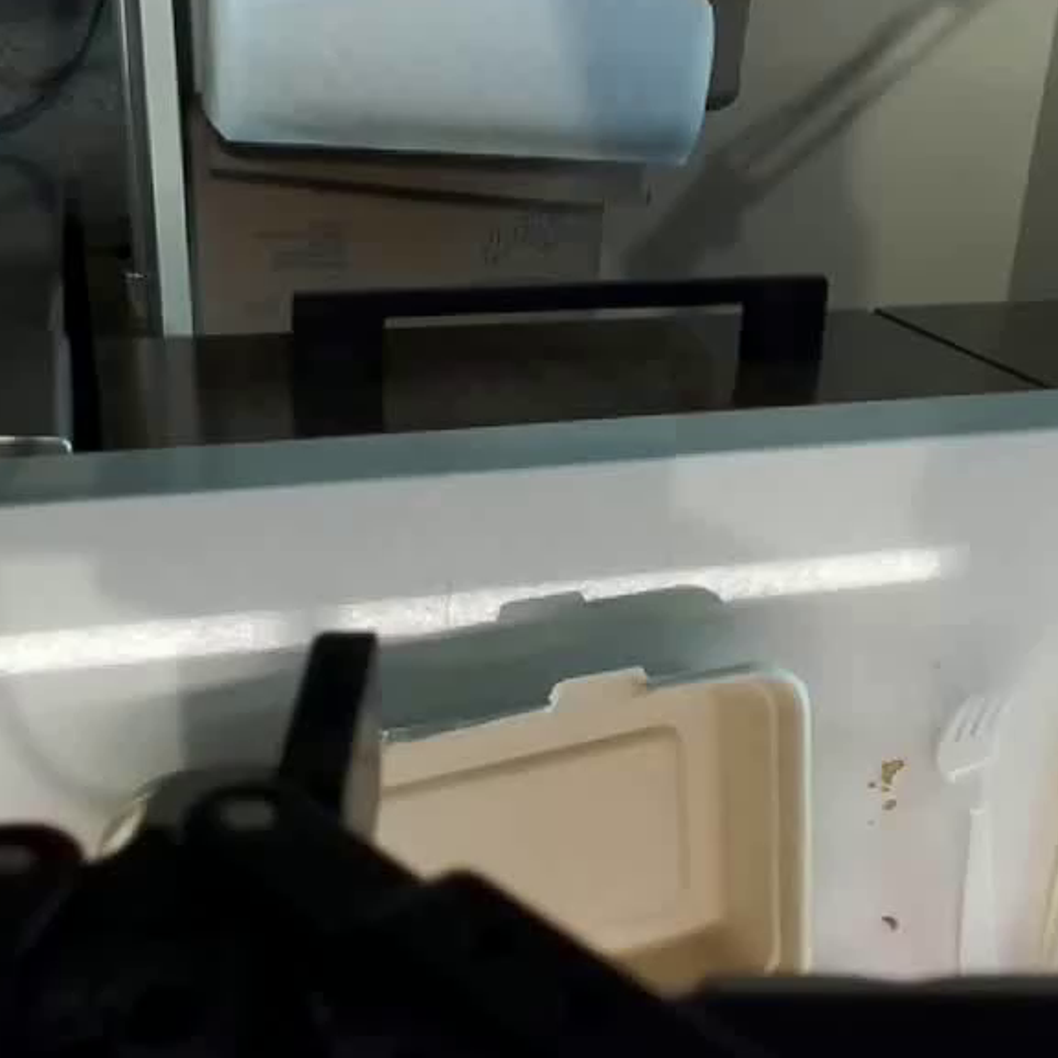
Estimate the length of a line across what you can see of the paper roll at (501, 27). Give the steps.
True size: about 25.2 cm
Endpoints: (197, 27), (715, 27)
Apparent size = 715 - 197 = 518 px
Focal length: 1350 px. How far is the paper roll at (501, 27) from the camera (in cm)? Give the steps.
Distance = focal length * true size / apparent size = 1350 * 25.2 / 518 = 65.7 cm
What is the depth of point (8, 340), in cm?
48.2
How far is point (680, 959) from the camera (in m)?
0.497
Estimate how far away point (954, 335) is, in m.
0.588
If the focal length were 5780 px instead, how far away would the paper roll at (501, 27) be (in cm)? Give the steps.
Distance = focal length * true size / apparent size = 5780 * 25.2 / 518 = 281.2 cm
